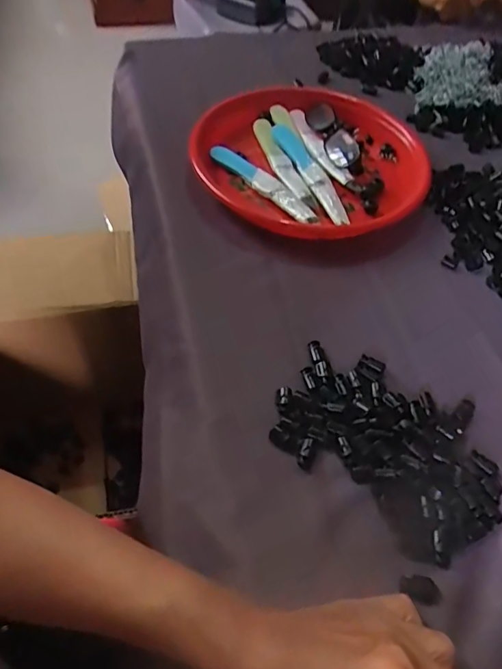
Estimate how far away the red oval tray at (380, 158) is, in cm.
56.2
